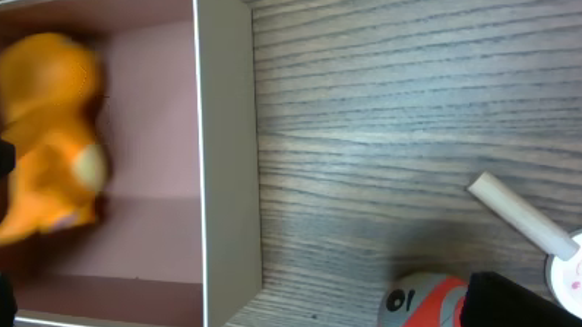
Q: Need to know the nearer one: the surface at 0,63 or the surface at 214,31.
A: The surface at 214,31
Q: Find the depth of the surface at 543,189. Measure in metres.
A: Roughly 0.280 m
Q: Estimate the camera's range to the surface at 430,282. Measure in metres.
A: Roughly 0.257 m
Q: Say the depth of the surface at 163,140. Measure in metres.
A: Roughly 0.336 m
